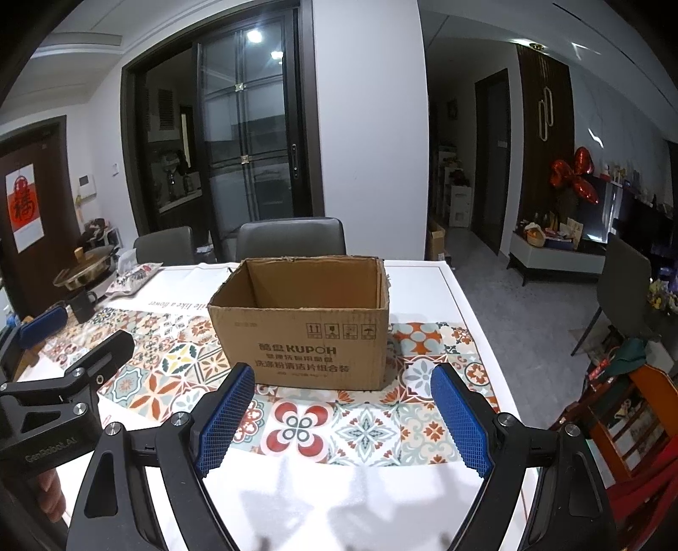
How much distance separates the camera from the cardboard box @ (303,335)?
Answer:
Looks like 313 millimetres.
How far is the surface at (426,81) from where the picture was taken?
Answer:
1005 millimetres from the camera.
distance camera the surface at (262,401)
Answer:
358 millimetres.
Length of the straight line joining the cardboard box @ (303,335) and the surface at (401,149)?
Answer:
roughly 1293 millimetres
What is the true 3D distance from the surface at (426,81) to the surface at (209,341)?
Answer:
It comes to 1517 millimetres.
Which is more close to camera, the surface at (271,486) or the surface at (209,92)?
Answer:
The closer one is the surface at (271,486).
